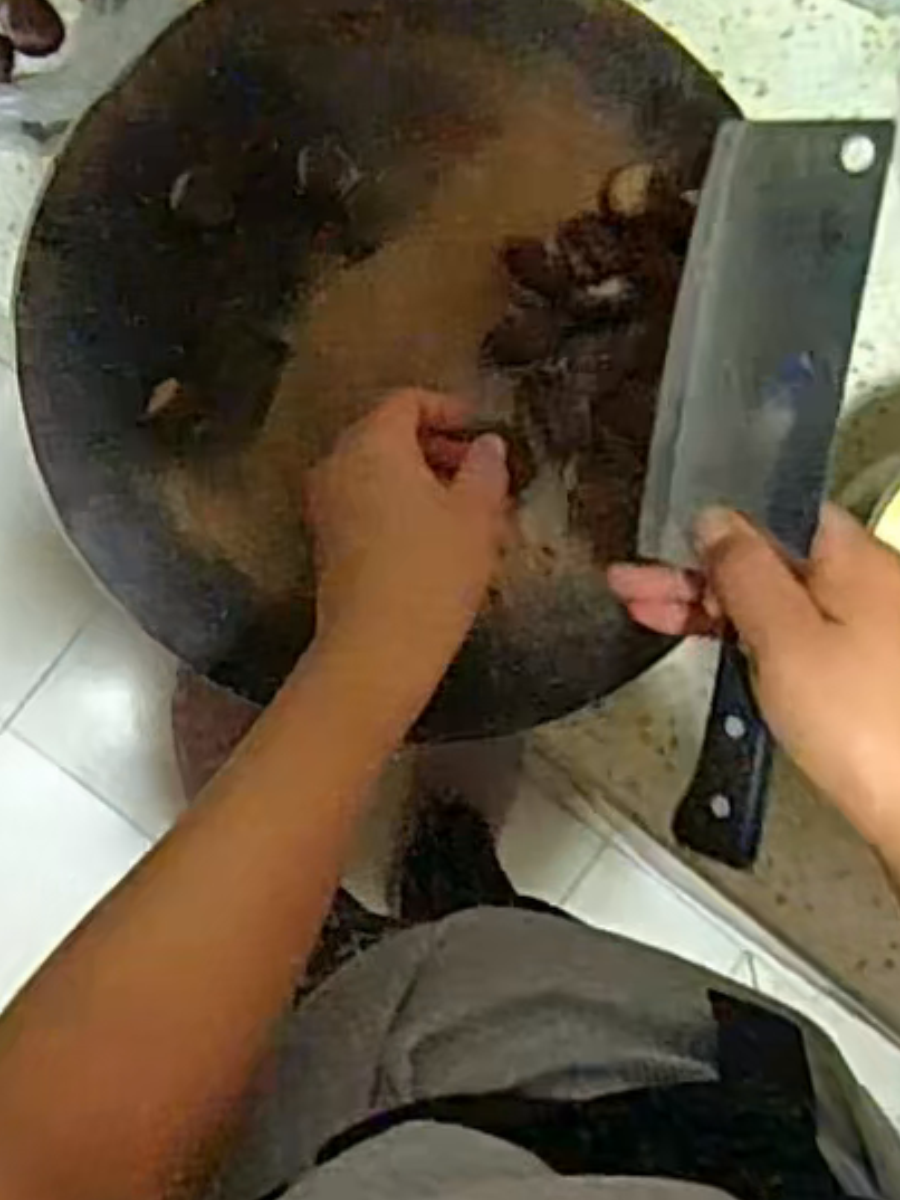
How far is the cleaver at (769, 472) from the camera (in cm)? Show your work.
Edges: (808, 122), (674, 836)
True size ≈ 27.1 cm
Size in pixels = √((808 - 674)² + (836 - 122)²) = 726 px
Focal length ≈ 1250 px
Depth = focal length · true size / size in pixels = 1250 · 27.1 / 726 = 46.7 cm
